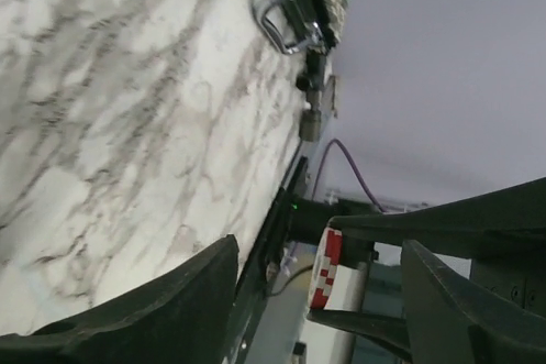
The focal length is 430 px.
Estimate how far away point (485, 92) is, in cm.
74.5
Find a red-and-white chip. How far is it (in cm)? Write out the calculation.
Pixel: (327, 256)
Edges: (318, 308), (333, 229)
Apparent span = √((333 - 318)² + (308 - 229)²) = 80 px
Physical span ≈ 3.6 cm
Distance from the camera = focal length · physical span / apparent span = 430 · 3.6 / 80 = 19.4 cm
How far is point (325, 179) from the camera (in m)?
0.944
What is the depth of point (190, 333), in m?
0.077
